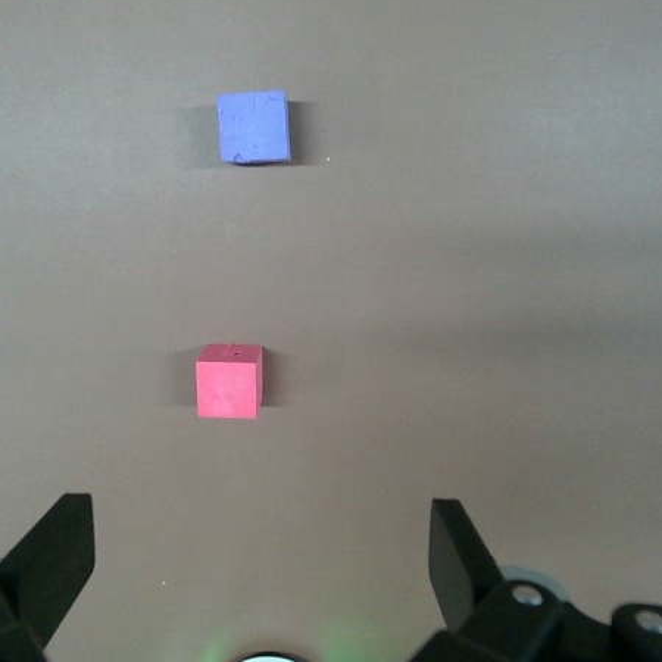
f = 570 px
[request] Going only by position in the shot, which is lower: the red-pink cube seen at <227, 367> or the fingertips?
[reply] The fingertips
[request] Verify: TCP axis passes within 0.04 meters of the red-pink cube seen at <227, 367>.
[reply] No
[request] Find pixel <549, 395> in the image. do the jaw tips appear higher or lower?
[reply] Lower
